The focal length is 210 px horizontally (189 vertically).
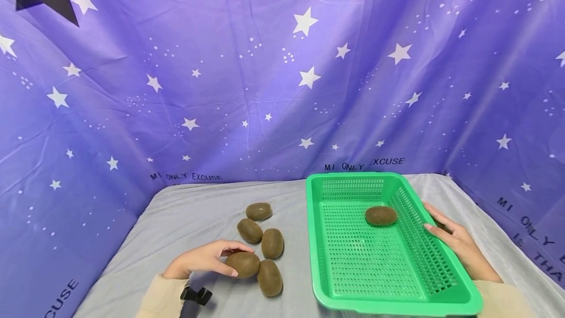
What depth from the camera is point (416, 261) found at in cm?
45.8

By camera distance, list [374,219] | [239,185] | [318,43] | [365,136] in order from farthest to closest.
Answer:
1. [239,185]
2. [365,136]
3. [374,219]
4. [318,43]

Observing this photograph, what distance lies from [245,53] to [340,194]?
19.19 inches

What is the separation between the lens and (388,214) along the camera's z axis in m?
0.527

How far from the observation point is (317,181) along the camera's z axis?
1.936 ft

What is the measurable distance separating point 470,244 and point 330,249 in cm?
27.1

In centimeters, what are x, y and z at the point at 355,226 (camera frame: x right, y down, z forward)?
(20.4, 20.0, 55.3)

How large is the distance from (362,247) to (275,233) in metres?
0.219

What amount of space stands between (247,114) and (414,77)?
0.419 metres

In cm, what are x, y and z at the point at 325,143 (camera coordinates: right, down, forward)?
(14.2, -5.5, 63.4)

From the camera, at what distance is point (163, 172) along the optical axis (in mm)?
731

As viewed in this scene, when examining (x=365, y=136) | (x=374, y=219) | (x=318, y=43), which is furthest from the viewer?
(x=365, y=136)

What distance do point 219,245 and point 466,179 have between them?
716 millimetres

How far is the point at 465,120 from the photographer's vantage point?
0.578 m

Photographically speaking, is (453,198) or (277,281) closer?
(277,281)

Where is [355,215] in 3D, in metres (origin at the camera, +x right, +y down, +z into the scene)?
(0.213, 0.177, 0.581)

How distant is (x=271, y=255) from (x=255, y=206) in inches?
6.20

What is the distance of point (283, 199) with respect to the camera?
658 millimetres

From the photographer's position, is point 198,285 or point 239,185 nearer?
point 198,285

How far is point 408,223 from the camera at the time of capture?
49.9cm

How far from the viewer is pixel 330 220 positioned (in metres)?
0.576

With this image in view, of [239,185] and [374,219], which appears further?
[239,185]

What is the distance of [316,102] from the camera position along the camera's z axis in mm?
506
